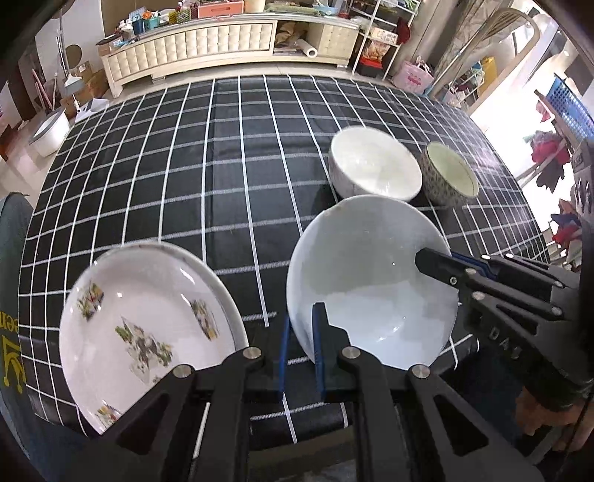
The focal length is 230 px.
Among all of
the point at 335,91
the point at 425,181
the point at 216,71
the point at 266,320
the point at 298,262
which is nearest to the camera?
the point at 298,262

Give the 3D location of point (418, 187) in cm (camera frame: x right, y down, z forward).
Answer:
(13.0, -6.8, 22.1)

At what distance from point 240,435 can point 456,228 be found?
1.186ft

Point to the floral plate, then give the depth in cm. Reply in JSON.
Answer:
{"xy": [149, 326], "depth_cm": 15.4}

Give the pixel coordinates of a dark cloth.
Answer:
(13, 297)

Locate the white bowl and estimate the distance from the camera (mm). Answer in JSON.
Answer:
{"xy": [371, 282], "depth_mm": 159}

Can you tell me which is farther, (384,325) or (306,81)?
(306,81)

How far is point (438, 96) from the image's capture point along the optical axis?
4.691 feet

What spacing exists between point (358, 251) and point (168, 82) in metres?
1.629

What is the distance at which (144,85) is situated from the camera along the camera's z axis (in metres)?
0.958

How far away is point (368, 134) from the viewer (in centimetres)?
24.9

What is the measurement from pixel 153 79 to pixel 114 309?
1.646 meters

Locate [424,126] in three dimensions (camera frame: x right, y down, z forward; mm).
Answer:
(269, -268, 391)

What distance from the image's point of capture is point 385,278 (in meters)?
0.160

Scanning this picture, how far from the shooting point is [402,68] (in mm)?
1221

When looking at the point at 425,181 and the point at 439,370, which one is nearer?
the point at 439,370

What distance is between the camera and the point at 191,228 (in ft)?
0.722

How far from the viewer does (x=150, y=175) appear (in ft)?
0.775

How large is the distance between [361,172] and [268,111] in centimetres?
18.1

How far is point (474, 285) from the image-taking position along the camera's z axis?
0.094 meters
